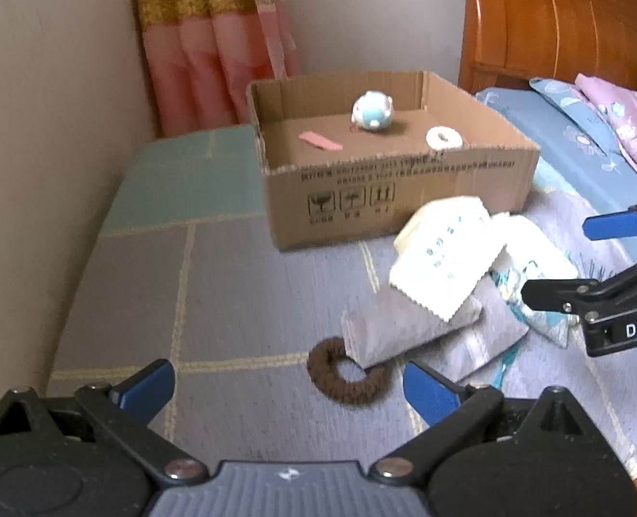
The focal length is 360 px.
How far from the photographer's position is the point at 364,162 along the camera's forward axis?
251mm

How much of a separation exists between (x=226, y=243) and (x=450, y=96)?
0.339 meters

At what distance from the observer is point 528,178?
0.972 feet

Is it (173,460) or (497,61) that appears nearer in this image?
(173,460)

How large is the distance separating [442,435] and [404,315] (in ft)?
0.478

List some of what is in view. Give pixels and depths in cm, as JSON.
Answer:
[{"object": "box", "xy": [399, 191], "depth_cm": 27.7}]

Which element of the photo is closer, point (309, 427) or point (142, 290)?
point (309, 427)

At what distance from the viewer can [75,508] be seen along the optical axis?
0.038m

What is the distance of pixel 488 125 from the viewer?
0.351 m

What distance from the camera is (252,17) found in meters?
0.603

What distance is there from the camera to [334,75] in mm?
435

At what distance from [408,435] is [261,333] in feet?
0.390

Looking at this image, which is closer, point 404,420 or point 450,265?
point 404,420

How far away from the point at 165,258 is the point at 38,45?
0.875 ft

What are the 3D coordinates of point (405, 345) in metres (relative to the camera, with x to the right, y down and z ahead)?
(0.053, 0.052, 0.206)

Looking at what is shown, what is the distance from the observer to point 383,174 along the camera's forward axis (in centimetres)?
26.2

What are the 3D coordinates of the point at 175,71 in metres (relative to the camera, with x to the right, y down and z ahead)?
(-0.278, -0.382, 0.612)

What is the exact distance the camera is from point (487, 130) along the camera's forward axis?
13.98 inches
